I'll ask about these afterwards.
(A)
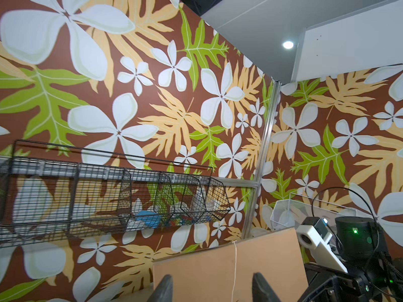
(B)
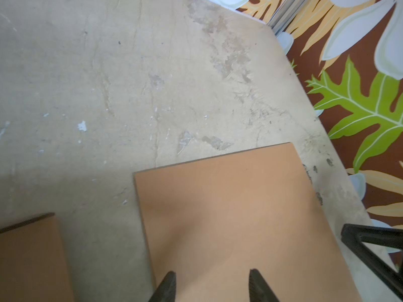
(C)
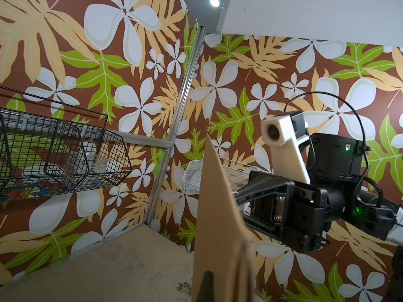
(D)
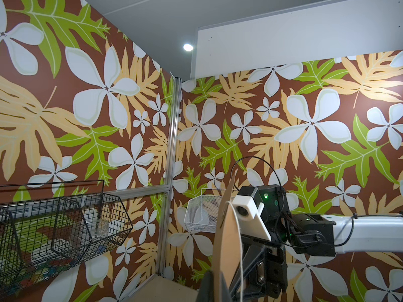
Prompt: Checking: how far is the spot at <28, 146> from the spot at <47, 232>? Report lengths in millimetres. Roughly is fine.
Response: 209 mm.

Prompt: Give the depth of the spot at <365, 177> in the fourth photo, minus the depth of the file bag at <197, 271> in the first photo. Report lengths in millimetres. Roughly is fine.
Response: 325 mm.

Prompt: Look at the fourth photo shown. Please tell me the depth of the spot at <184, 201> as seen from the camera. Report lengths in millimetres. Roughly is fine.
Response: 862 mm.

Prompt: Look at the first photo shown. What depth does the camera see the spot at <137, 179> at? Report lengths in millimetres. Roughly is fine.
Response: 533 mm.

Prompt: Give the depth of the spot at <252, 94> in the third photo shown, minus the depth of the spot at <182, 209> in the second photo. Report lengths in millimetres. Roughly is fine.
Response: 546 mm.

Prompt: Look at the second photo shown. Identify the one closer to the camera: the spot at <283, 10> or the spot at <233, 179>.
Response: The spot at <233, 179>.

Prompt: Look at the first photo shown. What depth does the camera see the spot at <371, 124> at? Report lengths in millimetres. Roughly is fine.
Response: 565 mm.

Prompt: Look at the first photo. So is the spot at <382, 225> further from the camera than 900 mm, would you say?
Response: Nope.

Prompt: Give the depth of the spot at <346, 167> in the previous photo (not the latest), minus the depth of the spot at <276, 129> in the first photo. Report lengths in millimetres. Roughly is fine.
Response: -668 mm.

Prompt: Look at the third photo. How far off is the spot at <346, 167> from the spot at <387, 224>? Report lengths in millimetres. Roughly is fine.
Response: 99 mm.

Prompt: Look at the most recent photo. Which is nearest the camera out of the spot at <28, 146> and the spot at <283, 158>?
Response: The spot at <28, 146>.

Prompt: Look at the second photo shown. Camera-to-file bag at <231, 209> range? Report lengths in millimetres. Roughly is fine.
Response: 172 mm.

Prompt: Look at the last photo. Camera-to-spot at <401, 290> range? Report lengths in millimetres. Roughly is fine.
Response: 470 mm.

